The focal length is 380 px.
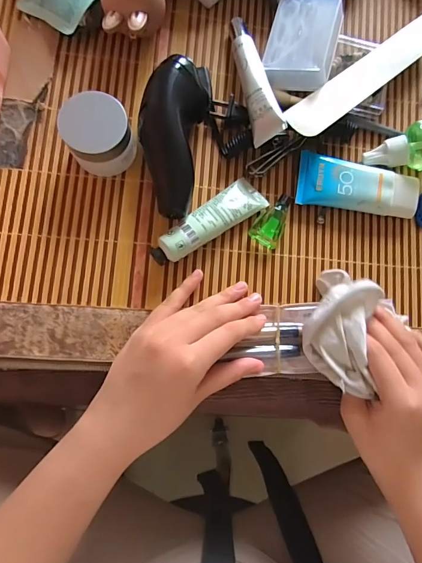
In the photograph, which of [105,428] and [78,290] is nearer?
[105,428]

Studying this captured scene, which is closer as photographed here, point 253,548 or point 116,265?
point 116,265

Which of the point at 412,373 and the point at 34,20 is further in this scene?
the point at 34,20

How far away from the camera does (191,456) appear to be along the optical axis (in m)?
0.895

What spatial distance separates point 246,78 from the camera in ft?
1.095

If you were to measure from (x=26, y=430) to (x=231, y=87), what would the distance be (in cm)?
41.1

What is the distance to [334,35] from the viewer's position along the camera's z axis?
334 millimetres

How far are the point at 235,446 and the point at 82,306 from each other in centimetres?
49.5

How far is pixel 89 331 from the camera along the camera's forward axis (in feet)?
1.051

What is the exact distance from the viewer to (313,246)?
13.65 inches

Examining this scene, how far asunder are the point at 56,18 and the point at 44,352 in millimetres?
290

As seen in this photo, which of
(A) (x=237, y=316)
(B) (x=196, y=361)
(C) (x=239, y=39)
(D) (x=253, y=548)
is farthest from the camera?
(D) (x=253, y=548)

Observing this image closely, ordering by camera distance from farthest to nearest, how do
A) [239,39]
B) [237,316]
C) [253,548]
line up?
[253,548], [239,39], [237,316]

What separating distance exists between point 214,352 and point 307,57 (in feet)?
0.901

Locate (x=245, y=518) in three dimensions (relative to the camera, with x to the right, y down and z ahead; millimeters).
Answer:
(42, 276, 440)

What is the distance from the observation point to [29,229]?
1.098ft

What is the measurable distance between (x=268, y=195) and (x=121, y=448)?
0.802ft

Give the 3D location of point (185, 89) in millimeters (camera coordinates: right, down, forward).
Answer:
(-20, -159, 312)

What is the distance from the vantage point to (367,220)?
353 mm

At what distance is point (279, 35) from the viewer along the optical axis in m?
0.348

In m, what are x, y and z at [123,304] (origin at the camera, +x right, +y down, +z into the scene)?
(-0.072, 0.020, 0.328)

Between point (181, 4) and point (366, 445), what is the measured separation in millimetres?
437

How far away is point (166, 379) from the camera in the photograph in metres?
0.270
